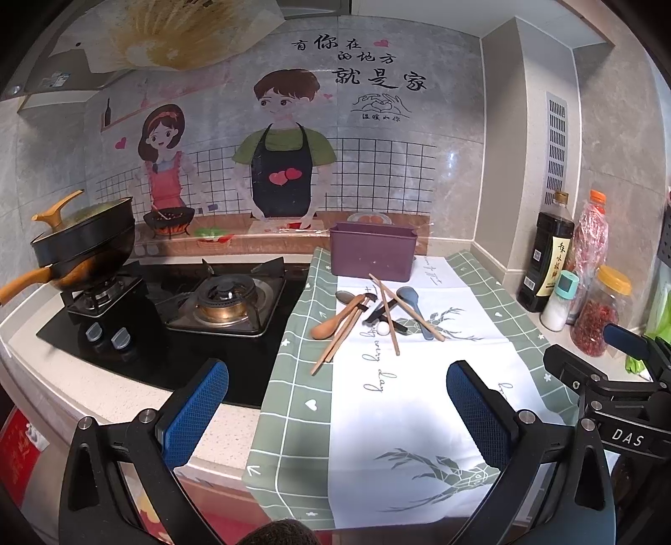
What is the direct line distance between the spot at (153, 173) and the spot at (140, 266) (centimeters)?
Close to 29.7 cm.

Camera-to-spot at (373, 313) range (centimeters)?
The spot at (373, 313) sits about 43.4 cm away.

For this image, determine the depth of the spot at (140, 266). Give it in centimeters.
It's 64.8 cm away.

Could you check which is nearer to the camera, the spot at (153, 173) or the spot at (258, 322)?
The spot at (258, 322).

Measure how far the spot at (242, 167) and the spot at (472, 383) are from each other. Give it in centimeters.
Just about 69.6 cm.

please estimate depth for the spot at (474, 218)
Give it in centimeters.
That's 64.5 cm.

